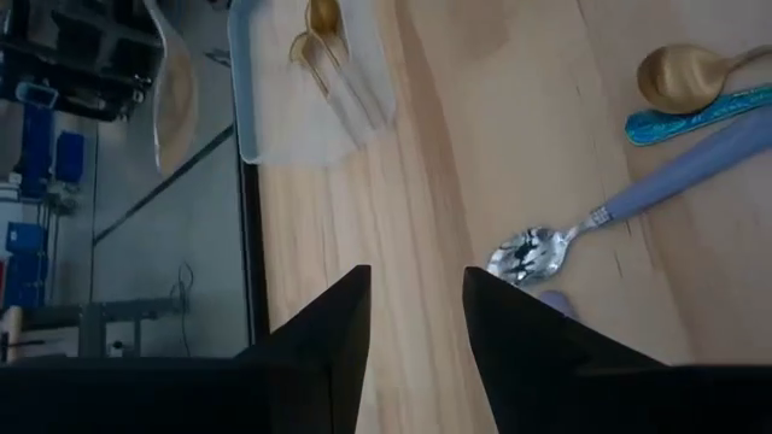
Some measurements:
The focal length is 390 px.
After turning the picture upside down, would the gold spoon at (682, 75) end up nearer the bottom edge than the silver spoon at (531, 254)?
yes
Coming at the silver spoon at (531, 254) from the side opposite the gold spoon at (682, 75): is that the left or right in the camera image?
left
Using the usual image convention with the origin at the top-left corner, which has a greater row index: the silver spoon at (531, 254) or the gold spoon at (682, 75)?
the silver spoon
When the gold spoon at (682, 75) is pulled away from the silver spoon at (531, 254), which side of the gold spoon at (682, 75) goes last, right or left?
left
